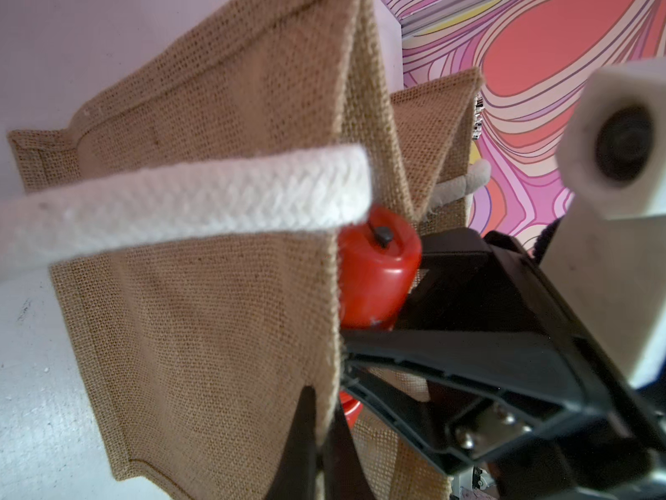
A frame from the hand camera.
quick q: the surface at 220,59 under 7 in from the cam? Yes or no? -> Yes
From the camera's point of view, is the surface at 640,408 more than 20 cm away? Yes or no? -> No
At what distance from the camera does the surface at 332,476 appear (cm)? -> Around 6.2 cm
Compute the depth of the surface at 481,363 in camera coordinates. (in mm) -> Around 94 mm
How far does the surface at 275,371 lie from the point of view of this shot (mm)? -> Around 103 mm
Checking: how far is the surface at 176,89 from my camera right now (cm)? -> Around 10.1 cm
